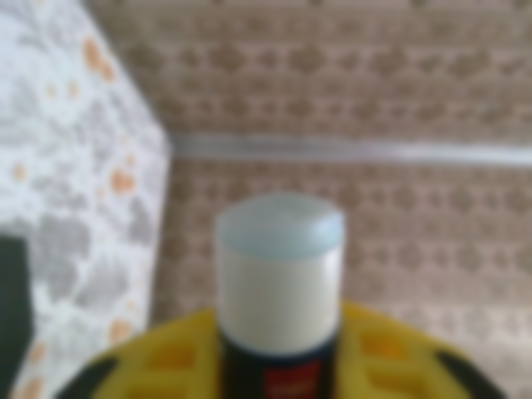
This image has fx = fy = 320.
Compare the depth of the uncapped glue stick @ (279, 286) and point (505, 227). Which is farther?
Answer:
Looks like point (505, 227).
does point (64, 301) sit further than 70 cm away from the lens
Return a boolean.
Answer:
false
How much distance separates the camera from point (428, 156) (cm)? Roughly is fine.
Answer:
Depth: 80 cm.
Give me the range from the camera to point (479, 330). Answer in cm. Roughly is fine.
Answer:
The depth is 70 cm.
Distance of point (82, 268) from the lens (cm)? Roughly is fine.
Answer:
I'd say 42 cm.
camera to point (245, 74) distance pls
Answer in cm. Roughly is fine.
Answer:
Around 58 cm.
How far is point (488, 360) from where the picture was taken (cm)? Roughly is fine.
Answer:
Looks like 68 cm.
